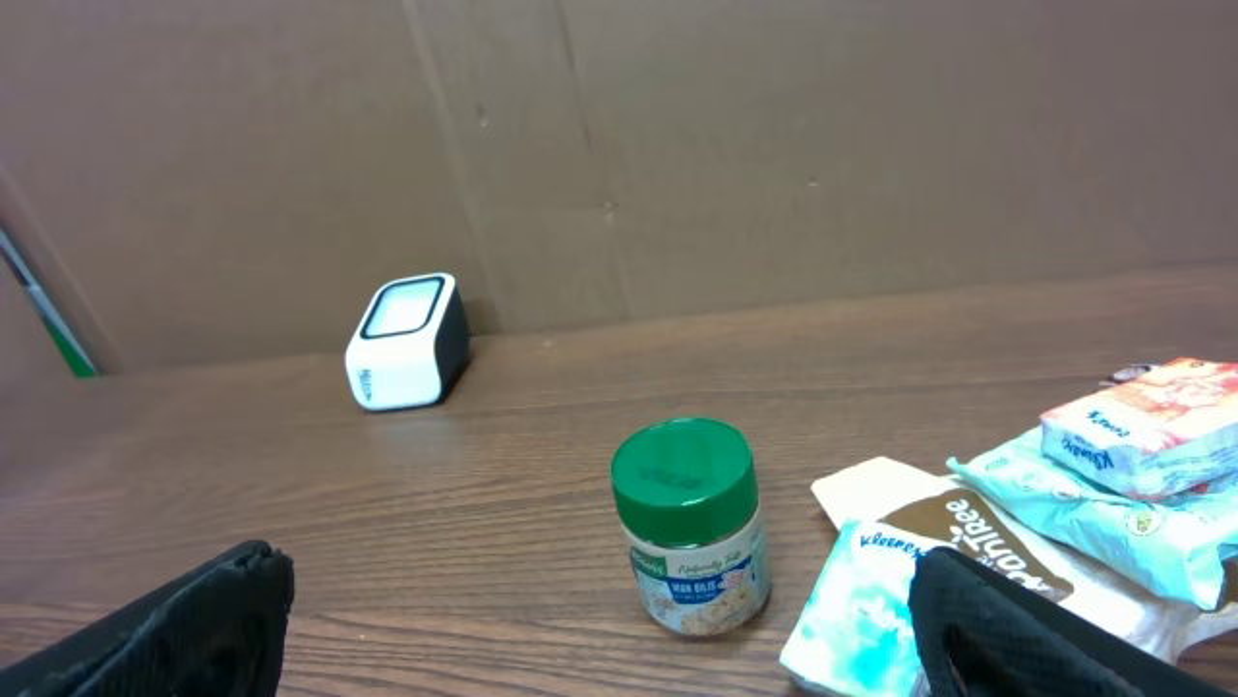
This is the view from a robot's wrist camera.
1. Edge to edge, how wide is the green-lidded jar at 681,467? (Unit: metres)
0.060 metres
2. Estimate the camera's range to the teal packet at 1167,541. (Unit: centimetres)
21.7 centimetres
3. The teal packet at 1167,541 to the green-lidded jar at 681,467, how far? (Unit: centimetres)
17.5 centimetres
